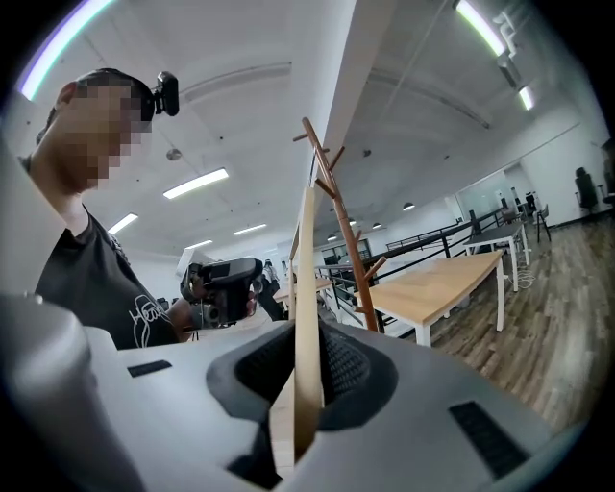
(1) please estimate depth for the surface at (332, 133)
Solution: 1.07 metres
(2) So how far away from us is the surface at (407, 286) in this picture?
Solution: 0.97 metres
(3) Estimate the camera's range to the surface at (293, 125).
Solution: 2.17 metres
(4) Depth check: is the surface at (398, 129) in front of the surface at (295, 115) from the camera's point of view? Write 1 for yes and 0 for no.
Solution: 0
(5) the surface at (313, 142) further from lens than the surface at (213, 160)
Write 1 for yes and 0 for no.
Solution: 0
